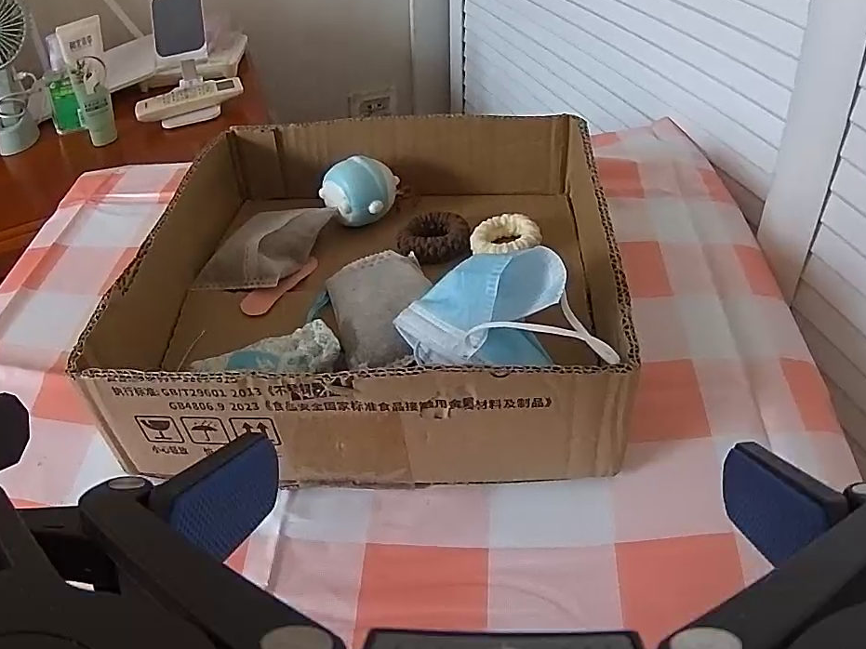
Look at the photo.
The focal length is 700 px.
### To push the cream scrunchie toward the round blue toy, which side of the cream scrunchie does my hand go on, right or left, from the camera's view?
right

### A tray lid slides in from the camera's right side. Which is hidden last: the round blue toy or the cream scrunchie?
the round blue toy

### Stretching a string straight from the camera to each, which of the blue face mask or the cream scrunchie needs less string?
the blue face mask

